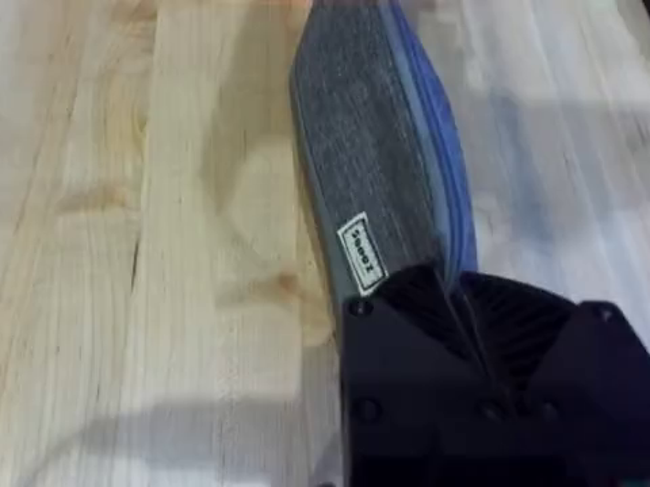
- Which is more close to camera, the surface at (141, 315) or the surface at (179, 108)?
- the surface at (141, 315)
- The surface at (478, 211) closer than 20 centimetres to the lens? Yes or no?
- no
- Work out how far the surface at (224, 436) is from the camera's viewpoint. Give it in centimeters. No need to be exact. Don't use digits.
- twenty-four centimetres
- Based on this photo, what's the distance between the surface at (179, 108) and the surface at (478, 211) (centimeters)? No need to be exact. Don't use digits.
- twenty centimetres
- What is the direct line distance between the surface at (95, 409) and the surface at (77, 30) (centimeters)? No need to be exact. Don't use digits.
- twenty-six centimetres
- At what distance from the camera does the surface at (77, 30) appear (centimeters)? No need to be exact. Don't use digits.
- thirty-four centimetres
